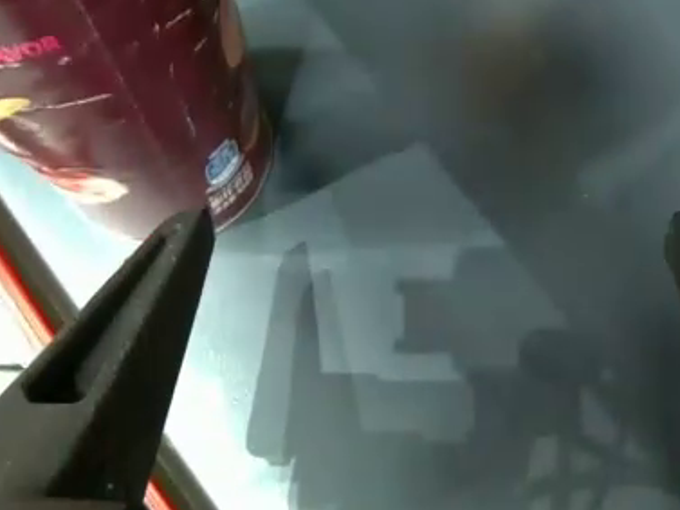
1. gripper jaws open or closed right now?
They're open, with a wide gap between them.
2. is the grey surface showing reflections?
Yes, there are clear reflections on it.
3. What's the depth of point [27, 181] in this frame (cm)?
20.6
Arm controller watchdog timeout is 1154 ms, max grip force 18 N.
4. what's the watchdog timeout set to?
1154 ms
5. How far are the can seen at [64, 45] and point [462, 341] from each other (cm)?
14.8
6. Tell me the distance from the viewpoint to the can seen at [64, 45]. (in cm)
9.3
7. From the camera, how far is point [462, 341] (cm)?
19.9
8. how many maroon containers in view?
Just one
